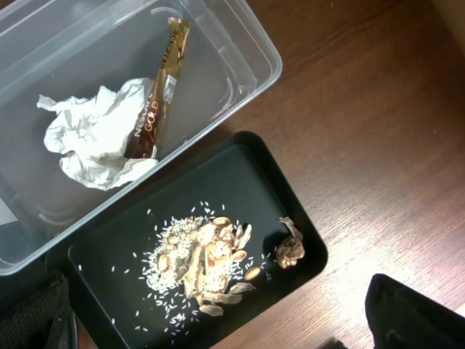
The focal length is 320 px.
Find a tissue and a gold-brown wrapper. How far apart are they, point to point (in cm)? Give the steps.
Tissue: at (87, 132), depth ≈ 31.6 cm
Gold-brown wrapper: at (143, 143), depth ≈ 33.1 cm
Difference in the image plane ≈ 5.5 cm
Depth difference = 33.1 - 31.6 = 1.5 cm
Distance = sqrt(difference in the image plane^2 + depth difference^2) = sqrt(5.5^2 + 1.5^2) = 5.7 cm
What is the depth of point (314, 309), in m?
0.400
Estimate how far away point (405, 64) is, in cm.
42.4
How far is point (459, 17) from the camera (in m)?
0.417
